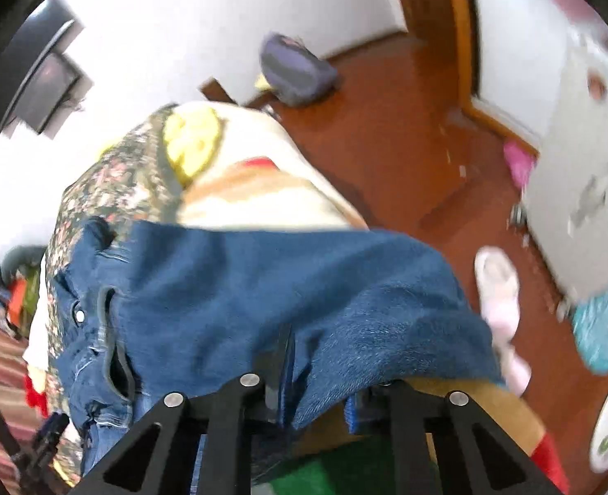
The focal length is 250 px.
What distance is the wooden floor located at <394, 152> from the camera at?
The camera is 88 centimetres from the wooden floor located at <394, 152>.

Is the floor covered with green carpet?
No, it is reddish-brown.

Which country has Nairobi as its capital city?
Nairobi is the capital city of Kenya.

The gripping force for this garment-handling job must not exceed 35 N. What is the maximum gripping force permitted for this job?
35 N

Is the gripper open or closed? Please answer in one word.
Open

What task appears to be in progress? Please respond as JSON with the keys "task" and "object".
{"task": "handling or folding a garment", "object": "blue denim garment"}

